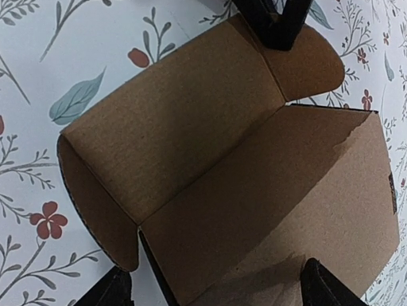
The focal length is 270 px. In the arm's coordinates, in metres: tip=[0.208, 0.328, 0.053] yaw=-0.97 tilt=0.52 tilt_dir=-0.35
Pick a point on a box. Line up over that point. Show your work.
Box: at (219, 178)
Going straight down, the gripper lands at: (215, 276)
Gap right in the image ≈ 0.016 m
Gap up in the image ≈ 0.030 m
Image right, in the arm's axes = (cos(yaw), sin(yaw)) = (cos(-0.97), sin(-0.97)) = (0.565, -0.825)
Image up, in the arm's axes = (-sin(yaw), cos(yaw)) = (0.825, 0.565)
Move = gap right * image right + gap up * image up = 0.016 * (0.565, -0.825) + 0.030 * (0.825, 0.565) = (0.034, 0.004) m
Target = tip + move = (0.208, 0.328) + (0.034, 0.004) = (0.242, 0.332) m
Distance to move = sqrt(0.034^2 + 0.004^2) = 0.034 m
Lined up before moving (within 0.02 m)? 0.034 >= 0.02, so no
